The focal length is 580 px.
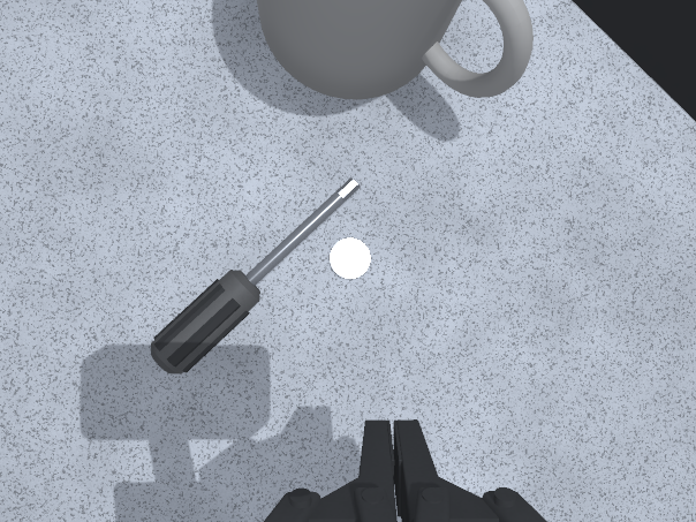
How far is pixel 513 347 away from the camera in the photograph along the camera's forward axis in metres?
0.278

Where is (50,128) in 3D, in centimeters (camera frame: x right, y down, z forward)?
(-13.7, -6.1, 26.9)

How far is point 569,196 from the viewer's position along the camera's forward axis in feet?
0.932

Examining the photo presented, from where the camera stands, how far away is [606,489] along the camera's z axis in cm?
27.7

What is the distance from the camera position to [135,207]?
0.269 meters

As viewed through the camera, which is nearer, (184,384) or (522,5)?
(522,5)

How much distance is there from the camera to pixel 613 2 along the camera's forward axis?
73.7 cm

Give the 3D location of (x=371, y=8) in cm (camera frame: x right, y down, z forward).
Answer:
(0.8, -8.3, 19.0)

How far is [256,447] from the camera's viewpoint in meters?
0.267

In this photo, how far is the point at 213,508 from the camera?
0.264 m

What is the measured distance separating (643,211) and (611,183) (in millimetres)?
21

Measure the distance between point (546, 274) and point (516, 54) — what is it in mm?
119

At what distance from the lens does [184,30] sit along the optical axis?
275 mm

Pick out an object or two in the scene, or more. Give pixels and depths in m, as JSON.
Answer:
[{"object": "screwdriver", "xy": [229, 299], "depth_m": 0.250}, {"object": "coin", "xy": [349, 258], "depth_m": 0.273}]

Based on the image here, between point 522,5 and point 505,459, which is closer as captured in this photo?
point 522,5

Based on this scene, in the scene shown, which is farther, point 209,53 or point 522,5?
point 209,53

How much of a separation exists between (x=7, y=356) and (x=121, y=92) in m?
0.131

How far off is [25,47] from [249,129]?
0.357ft
